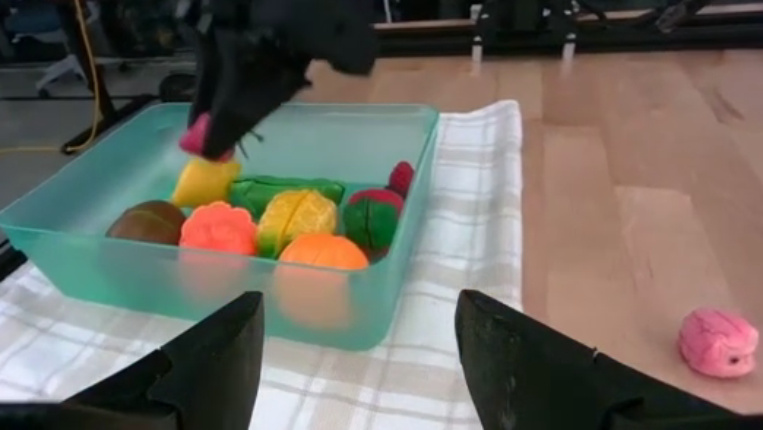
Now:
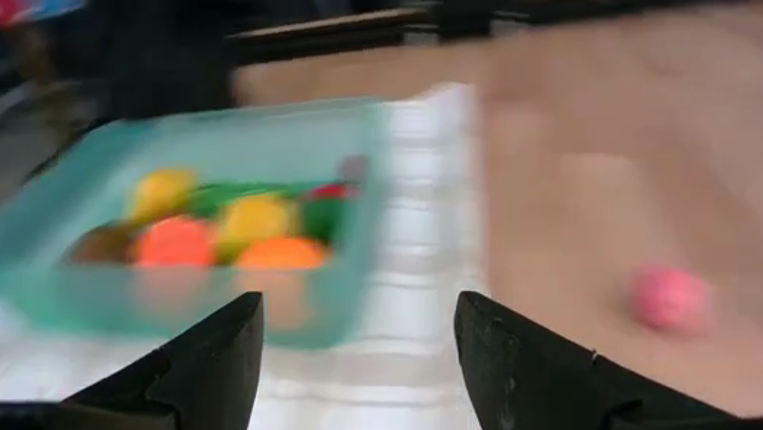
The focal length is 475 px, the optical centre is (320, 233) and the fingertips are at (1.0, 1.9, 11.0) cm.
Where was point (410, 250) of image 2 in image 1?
[451, 263]
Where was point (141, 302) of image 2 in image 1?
[176, 284]
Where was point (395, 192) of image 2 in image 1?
[442, 203]
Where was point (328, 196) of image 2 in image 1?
[374, 200]
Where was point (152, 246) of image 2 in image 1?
[194, 230]
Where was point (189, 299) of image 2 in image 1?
[224, 287]
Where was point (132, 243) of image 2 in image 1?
[173, 225]
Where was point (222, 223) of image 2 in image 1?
[267, 215]
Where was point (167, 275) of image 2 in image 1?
[206, 261]
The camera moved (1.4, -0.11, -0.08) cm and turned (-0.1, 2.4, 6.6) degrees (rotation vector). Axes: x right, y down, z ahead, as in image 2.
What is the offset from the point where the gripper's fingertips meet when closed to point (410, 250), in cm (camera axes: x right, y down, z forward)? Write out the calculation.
Same point in image 1: (451, 263)
Lens distortion: small
With the camera's turn undone = (451, 263) rotated by (0.1, -2.4, -6.6) degrees = (432, 248)
Parallax in x = 432 - 410 = 22 px
Pixels from centre = 432 - 320 = 112 px
Depth = (focal length · move right - pixels from centre · move ahead) / parallax = (475 · 1.4 - 112 · (-0.08)) / 22 = (665 - (-8.96)) / 22 = 673.96 / 22 = 30.6 cm
Right of the camera = (x - centre x) · depth / focal length = (410 - 320) · 30.6 / 475 = 5.8 cm
Down from the camera = (y - centre y) · depth / focal length = (250 - 233) · 30.6 / 475 = 1.1 cm
From the fingertips = (right, down, depth) - fingertips = (5.8, 1.1, 30.6) - (1.0, 1.9, 11.0) = (4.8, -0.8, 19.6) cm
If I closed now, would that point be between the fingertips? no
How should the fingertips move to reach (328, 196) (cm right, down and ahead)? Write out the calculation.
Same point in image 1: (374, 200)
Lens distortion: small
With the camera's turn undone = (374, 200) rotated by (0.1, -2.4, -6.6) degrees = (350, 194)
Parallax in x = 350 - 328 = 22 px
Pixels from centre = 350 - 320 = 30 px
Depth = (focal length · move right - pixels from centre · move ahead) / parallax = (475 · 1.4 - 30 · (-0.08)) / 22 = (665 - (-2.4)) / 22 = 667.4 / 22 = 30.3 cm
Right of the camera = (x - centre x) · depth / focal length = (328 - 320) · 30.3 / 475 = 0.5 cm
Down from the camera = (y - centre y) · depth / focal length = (196 - 233) · 30.3 / 475 = -2.4 cm
From the fingertips = (right, down, depth) - fingertips = (0.5, -2.4, 30.3) - (1.0, 1.9, 11.0) = (-0.5, -4.3, 19.3) cm
If I closed now, would that point be between the fingertips? no
